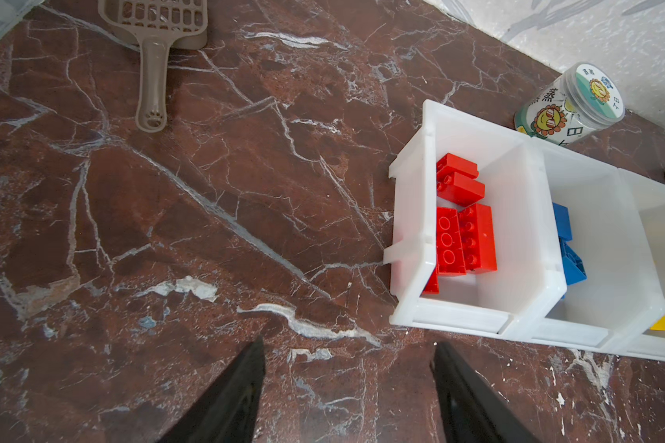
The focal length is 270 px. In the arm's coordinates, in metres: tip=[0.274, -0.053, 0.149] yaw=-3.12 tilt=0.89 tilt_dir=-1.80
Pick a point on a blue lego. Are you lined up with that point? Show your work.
Blue lego: pixel (568, 235)
Where the gripper would land, going straight down: (294, 337)
Gap right in the image ≈ 0.296 m
Gap up in the image ≈ 0.094 m
Image right, in the arm's axes = (cos(yaw), sin(yaw)) = (cos(-3.12), sin(-3.12)) = (-1.000, -0.022)
Image up, in the arm's axes = (-sin(yaw), cos(yaw)) = (0.022, -1.000)
Move = gap right × image right + gap up × image up = 0.296 × (-1.000, -0.022) + 0.094 × (0.022, -1.000) = (-0.294, -0.101) m
Goal = tip + move = (0.274, -0.053) + (-0.294, -0.101) = (-0.020, -0.154) m
Length of the move = √((-0.294)² + (-0.101)²) = 0.311 m
Lined up (within 0.02 m)? 0.311 ≥ 0.02, so no
